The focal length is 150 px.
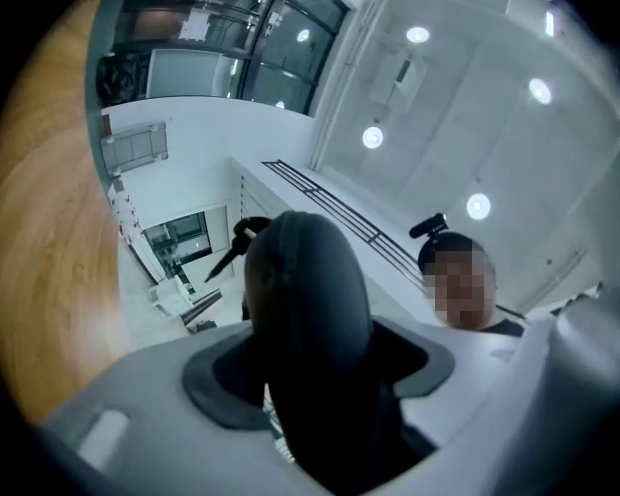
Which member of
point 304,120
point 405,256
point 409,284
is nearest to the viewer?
point 409,284

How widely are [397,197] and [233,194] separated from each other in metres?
3.844

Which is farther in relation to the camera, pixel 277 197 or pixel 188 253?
pixel 188 253

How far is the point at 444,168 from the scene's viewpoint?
7.639 feet

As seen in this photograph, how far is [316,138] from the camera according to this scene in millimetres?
3466

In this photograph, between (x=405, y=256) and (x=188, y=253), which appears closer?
(x=405, y=256)

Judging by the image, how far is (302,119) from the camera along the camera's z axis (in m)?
2.887

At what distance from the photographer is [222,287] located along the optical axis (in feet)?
15.803

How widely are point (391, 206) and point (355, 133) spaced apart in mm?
2032

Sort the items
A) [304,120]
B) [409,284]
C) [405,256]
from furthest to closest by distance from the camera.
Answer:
[304,120], [405,256], [409,284]

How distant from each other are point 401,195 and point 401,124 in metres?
1.674

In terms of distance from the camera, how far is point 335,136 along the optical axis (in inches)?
131.52

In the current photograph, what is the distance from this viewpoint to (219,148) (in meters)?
2.260

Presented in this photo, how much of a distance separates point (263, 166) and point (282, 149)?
0.957 m

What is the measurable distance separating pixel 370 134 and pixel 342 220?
8.247 ft

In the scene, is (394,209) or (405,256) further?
(394,209)

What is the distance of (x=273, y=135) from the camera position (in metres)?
2.767

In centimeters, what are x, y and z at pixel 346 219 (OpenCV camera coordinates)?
(58.5, -45.9, 235.0)

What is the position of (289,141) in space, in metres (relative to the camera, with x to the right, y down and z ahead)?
(-0.505, -2.510, 3.105)

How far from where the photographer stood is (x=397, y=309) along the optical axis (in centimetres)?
140.4

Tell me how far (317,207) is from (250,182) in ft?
4.227

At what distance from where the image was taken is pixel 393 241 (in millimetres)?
2319

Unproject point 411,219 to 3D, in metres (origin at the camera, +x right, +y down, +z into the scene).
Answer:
(2.375, -0.668, 3.086)
